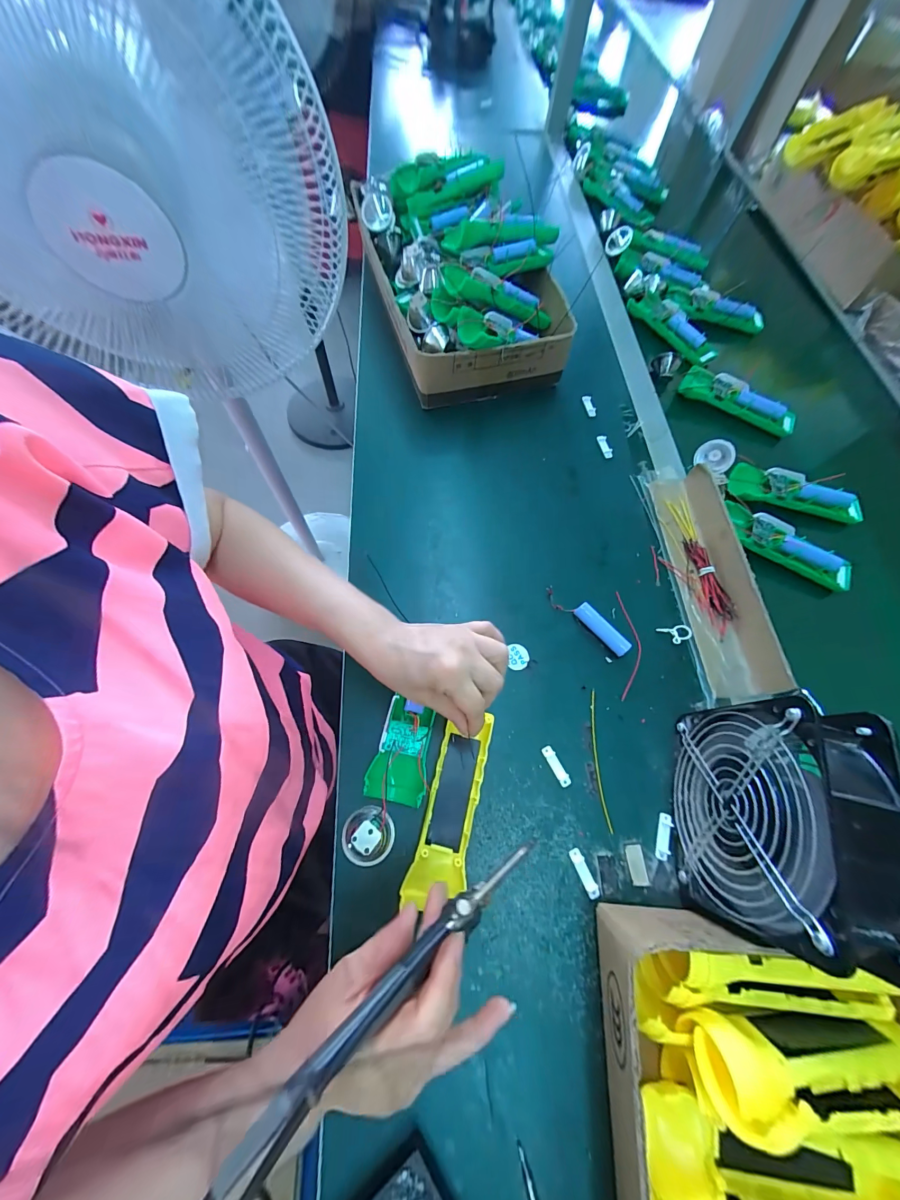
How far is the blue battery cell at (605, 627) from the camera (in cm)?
40.6
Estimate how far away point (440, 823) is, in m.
0.327
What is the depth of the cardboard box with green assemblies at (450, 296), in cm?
56.0
